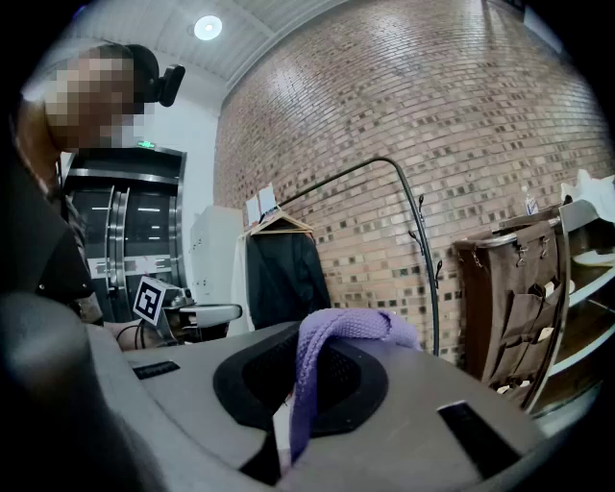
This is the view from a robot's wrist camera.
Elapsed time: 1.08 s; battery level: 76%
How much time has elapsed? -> The elapsed time is 1.08 s.
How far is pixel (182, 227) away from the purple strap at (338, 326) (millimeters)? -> 2556 mm
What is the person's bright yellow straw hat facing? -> The person's headwear is a dark cap, not a bright yellow straw hat.
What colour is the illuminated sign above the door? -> The illuminated sign above the door is green.
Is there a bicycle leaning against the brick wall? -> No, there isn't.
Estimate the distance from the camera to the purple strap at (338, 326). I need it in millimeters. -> 84 mm
